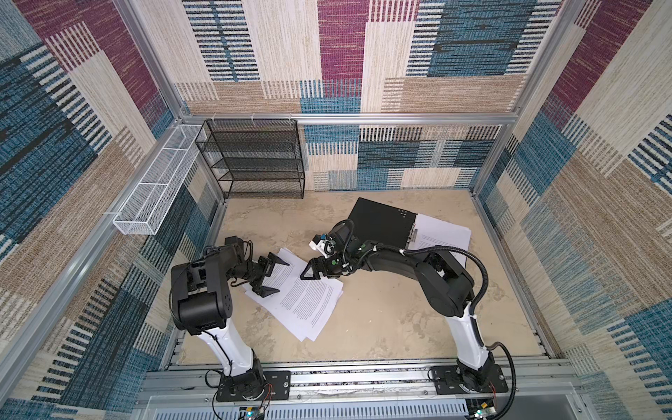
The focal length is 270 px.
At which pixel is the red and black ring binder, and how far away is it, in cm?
(387, 225), 111.4 cm
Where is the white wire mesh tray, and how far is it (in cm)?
(184, 144), 91.6 cm
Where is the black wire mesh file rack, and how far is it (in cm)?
(251, 159), 112.9 cm
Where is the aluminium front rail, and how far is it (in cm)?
(184, 386), 76.6 cm
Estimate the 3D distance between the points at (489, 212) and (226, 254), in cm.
108.9
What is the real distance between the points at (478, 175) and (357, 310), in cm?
82.5
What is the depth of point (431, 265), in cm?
59.2
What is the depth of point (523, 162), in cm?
95.2
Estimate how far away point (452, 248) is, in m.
0.521
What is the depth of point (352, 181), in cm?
123.7
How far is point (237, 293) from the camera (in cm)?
91.3
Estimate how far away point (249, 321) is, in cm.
86.8
